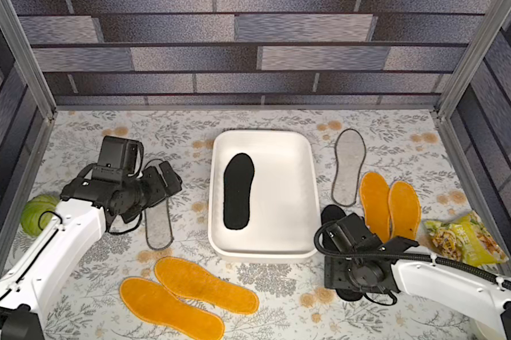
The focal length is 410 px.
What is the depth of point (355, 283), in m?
0.767
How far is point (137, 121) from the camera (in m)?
1.202
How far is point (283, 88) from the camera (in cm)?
123.2
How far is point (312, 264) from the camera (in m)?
0.928
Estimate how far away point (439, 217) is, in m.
1.007
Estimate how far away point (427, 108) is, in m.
1.250
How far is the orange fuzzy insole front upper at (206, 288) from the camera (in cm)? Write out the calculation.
True size: about 23.8 cm
Opposite edges: (155, 268), (257, 307)
Apparent size = sqrt((257 - 155)^2 + (307 - 268)^2) = 109 px
Distance from the camera = focal length * true size / apparent size = 410 * 23.8 / 109 = 89.5 cm
